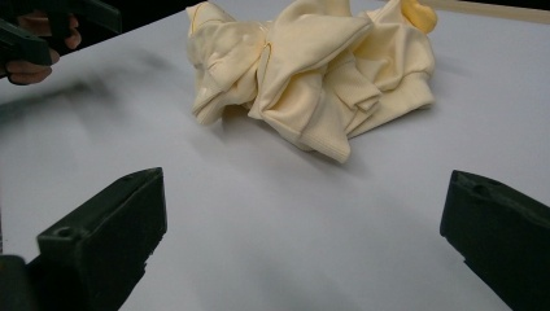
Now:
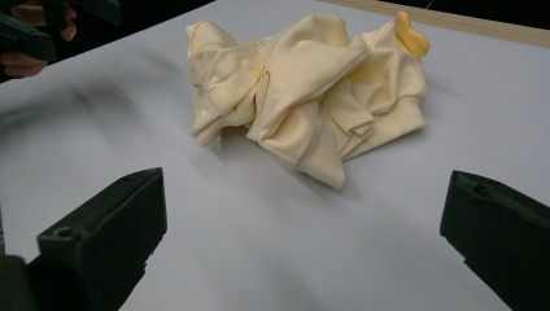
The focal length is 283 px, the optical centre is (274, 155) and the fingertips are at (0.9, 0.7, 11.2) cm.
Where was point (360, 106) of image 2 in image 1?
[365, 80]
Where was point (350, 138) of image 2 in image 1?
[356, 113]
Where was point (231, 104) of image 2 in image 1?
[232, 79]
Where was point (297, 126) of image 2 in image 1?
[300, 96]
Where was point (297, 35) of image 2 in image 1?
[300, 9]
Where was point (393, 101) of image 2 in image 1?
[400, 77]
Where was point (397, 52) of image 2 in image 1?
[403, 27]
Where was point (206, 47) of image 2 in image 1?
[207, 23]
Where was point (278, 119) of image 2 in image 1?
[279, 88]
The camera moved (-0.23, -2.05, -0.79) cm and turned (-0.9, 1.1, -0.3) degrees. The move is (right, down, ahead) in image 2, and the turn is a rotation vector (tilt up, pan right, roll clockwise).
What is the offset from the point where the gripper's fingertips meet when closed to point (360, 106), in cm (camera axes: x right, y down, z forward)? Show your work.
In image 1: (365, 80)
Lens distortion: small
Corrected for the turn = (365, 80) rotated by (0.9, -1.1, 0.3) degrees = (360, 76)
Parallax in y = 76 - 106 = -30 px
Pixels from centre = 76 - 155 = -79 px
Depth = (focal length * move down - pixels from centre * move ahead) / parallax = (283 * (-2.05) - (-79) * (-0.79)) / (-30) = (-580.15 - 62.41) / (-30) = -642.56 / (-30) = 21.4 cm
Right of the camera = (x - centre x) * depth / focal length = (360 - 274) * 21.4 / 283 = 6.5 cm
Down from the camera = (y - centre y) * depth / focal length = (106 - 155) * 21.4 / 283 = -3.7 cm
From the fingertips = (right, down, depth) - fingertips = (6.5, -3.7, 21.4) - (0.9, 0.7, 11.2) = (5.6, -4.4, 10.2) cm
Between the fingers? no
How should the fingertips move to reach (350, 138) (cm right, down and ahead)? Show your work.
In image 1: (356, 113)
Lens distortion: small
Corrected for the turn = (356, 113) rotated by (0.9, -1.1, 0.3) degrees = (351, 109)
Parallax in y = 109 - 138 = -29 px
Pixels from centre = 109 - 155 = -46 px
Depth = (focal length * move down - pixels from centre * move ahead) / parallax = (283 * (-2.05) - (-46) * (-0.79)) / (-29) = (-580.15 - 36.34) / (-29) = -616.49 / (-29) = 21.3 cm
Right of the camera = (x - centre x) * depth / focal length = (350 - 274) * 21.3 / 283 = 5.7 cm
Down from the camera = (y - centre y) * depth / focal length = (138 - 155) * 21.3 / 283 = -1.3 cm
From the fingertips = (right, down, depth) - fingertips = (5.7, -1.3, 21.3) - (0.9, 0.7, 11.2) = (4.8, -2.0, 10.1) cm
Between the fingers? no
